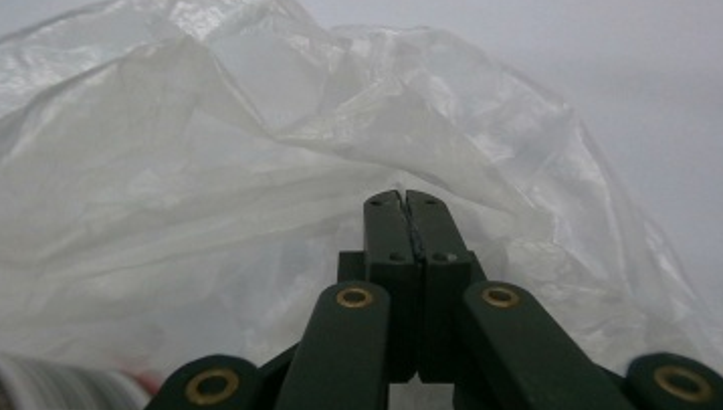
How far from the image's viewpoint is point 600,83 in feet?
0.41

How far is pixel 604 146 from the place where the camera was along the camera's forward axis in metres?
0.12

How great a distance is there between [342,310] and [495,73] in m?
0.09

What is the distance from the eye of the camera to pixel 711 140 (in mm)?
110

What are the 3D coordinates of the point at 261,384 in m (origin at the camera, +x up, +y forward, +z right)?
(-0.024, 0.059, -0.013)

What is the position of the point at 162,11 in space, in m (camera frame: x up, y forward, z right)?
(0.082, 0.190, -0.084)

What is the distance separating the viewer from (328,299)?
73mm

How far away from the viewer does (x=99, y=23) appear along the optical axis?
0.20m

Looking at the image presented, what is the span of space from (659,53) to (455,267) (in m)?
0.10

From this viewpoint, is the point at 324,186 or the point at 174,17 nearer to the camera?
the point at 324,186

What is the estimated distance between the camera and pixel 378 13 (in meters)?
0.16

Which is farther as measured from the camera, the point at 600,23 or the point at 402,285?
the point at 600,23

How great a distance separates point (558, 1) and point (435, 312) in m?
0.12

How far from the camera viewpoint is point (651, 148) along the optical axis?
113 millimetres

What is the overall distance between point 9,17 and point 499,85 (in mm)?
237

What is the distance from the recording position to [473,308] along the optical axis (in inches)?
2.72

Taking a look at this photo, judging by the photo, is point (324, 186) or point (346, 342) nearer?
point (346, 342)
